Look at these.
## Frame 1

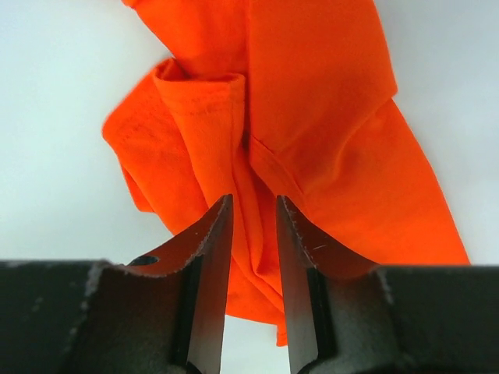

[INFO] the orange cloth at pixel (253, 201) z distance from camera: 182 mm
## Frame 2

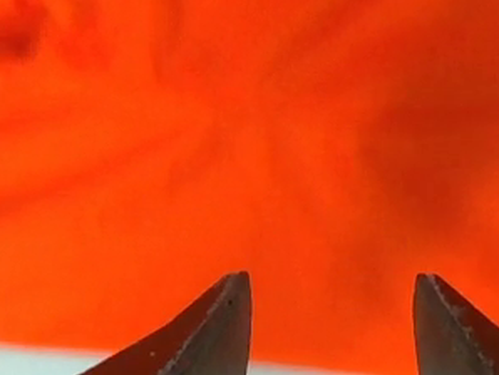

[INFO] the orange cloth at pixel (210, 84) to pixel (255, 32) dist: 27 mm
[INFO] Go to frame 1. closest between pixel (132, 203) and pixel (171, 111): pixel (171, 111)
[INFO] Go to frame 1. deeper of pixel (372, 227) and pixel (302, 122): pixel (372, 227)
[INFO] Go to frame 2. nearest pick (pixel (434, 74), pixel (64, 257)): pixel (434, 74)
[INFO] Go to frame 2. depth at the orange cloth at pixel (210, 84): 252 mm
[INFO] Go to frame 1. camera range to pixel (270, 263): 201 mm
